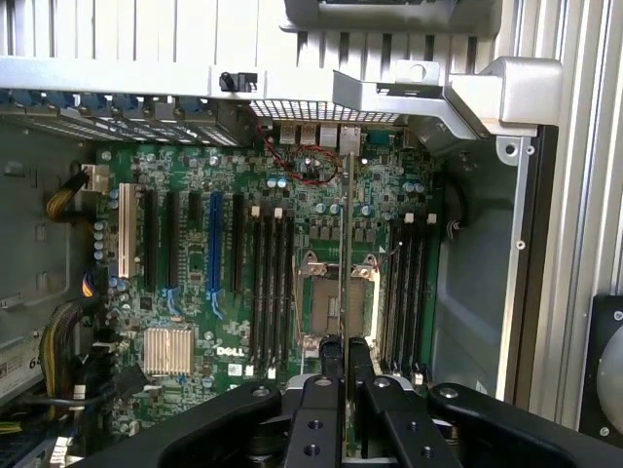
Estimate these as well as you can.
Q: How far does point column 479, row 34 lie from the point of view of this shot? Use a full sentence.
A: In camera coordinates, point column 479, row 34 has a depth of 35.6 centimeters.
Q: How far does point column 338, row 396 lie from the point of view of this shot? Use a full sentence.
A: In camera coordinates, point column 338, row 396 has a depth of 10.2 centimeters.
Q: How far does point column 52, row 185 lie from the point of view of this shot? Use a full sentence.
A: In camera coordinates, point column 52, row 185 has a depth of 30.9 centimeters.
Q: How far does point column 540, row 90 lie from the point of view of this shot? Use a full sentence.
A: In camera coordinates, point column 540, row 90 has a depth of 19.8 centimeters.
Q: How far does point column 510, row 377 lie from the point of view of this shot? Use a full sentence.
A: In camera coordinates, point column 510, row 377 has a depth of 20.9 centimeters.
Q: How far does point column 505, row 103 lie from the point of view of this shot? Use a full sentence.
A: In camera coordinates, point column 505, row 103 has a depth of 19.8 centimeters.
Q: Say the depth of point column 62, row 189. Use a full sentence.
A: The depth of point column 62, row 189 is 29.0 centimeters.
